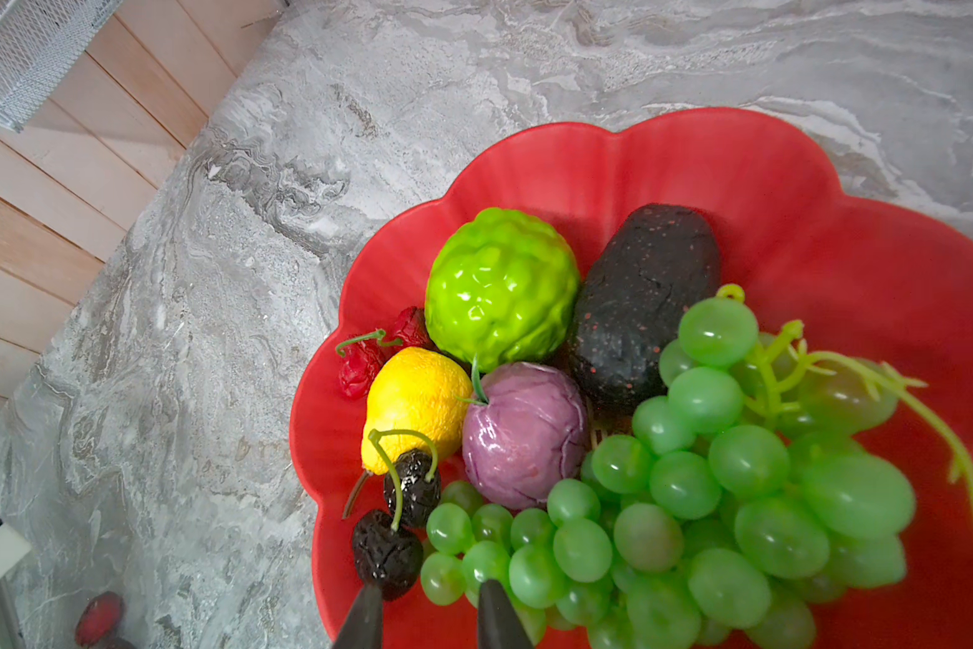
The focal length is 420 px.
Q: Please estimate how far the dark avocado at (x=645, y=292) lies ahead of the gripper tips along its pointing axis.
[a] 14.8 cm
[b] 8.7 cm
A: b
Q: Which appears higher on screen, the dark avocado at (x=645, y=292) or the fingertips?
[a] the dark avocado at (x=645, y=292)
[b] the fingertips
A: a
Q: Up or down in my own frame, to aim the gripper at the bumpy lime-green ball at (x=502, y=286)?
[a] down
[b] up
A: b
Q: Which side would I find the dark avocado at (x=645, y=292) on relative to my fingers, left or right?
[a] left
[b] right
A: b
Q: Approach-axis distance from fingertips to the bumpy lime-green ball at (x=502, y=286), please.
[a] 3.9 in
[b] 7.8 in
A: a
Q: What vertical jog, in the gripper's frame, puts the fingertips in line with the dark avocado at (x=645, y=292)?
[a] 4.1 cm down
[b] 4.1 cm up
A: b
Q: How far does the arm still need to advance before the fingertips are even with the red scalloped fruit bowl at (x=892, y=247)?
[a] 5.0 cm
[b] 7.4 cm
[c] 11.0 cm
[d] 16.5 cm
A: b
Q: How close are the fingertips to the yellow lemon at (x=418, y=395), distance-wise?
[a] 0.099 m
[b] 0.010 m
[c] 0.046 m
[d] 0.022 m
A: a
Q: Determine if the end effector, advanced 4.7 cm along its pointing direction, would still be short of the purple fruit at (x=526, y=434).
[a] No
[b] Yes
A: b
